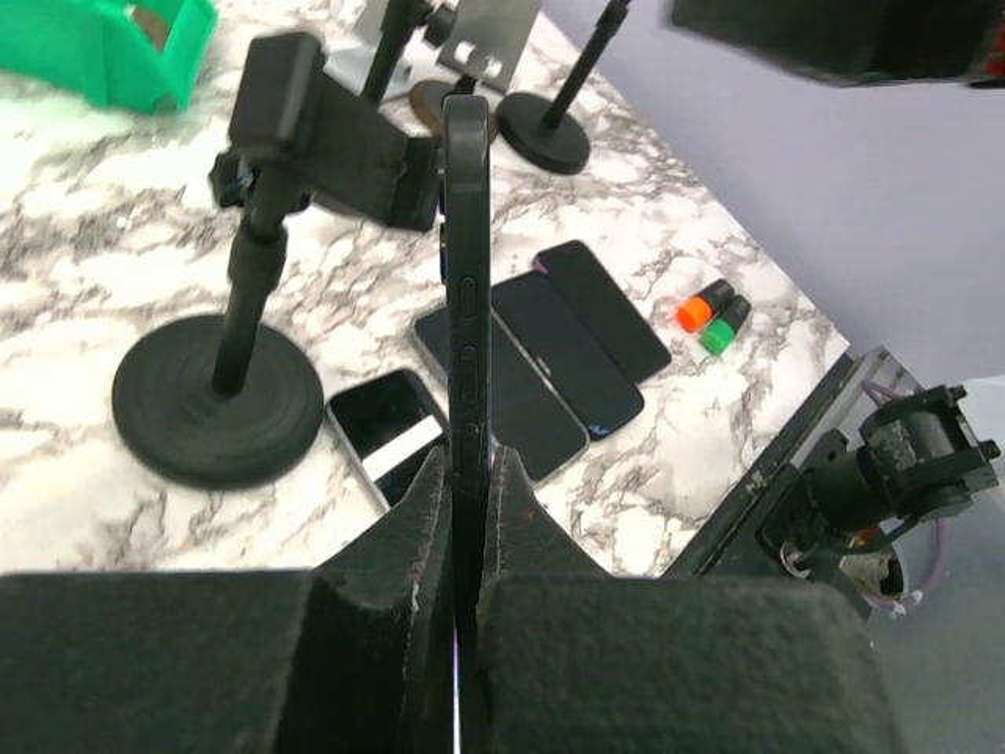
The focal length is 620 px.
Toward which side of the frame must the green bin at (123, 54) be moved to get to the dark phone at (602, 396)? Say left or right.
Right.
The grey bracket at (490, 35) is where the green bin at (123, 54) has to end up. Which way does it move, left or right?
Right.
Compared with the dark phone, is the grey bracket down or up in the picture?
Up.
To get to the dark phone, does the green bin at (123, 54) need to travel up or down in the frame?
Down.
